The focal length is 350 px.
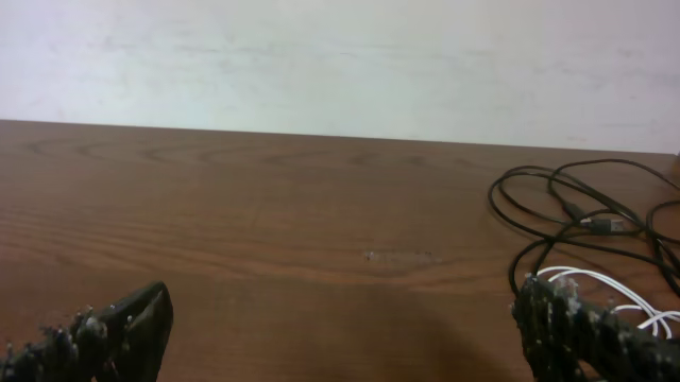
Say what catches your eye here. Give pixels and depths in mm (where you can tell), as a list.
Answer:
- plug (604, 224): 410 mm
- white cable (610, 284)

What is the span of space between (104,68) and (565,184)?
75.1 centimetres

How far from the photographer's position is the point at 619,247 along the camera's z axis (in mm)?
376

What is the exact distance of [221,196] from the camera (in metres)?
0.44

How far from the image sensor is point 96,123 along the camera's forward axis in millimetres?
628

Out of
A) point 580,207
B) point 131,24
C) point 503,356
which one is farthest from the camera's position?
point 131,24

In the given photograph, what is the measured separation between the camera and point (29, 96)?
60.9 centimetres

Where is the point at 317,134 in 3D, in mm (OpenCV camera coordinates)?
(-35, -99, 615)

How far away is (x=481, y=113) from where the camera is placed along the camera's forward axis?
0.58 meters

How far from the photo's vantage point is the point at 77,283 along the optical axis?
0.31m

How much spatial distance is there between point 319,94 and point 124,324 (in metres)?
0.54

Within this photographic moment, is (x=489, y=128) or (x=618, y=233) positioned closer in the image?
(x=618, y=233)

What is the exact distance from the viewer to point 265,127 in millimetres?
613

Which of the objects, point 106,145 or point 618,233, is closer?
point 618,233

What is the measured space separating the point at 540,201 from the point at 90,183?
0.60m

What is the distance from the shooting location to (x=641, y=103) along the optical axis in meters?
0.56

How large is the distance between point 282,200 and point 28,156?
0.41m

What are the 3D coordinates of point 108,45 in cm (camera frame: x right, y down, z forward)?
(-37.0, -23.5, 55.5)
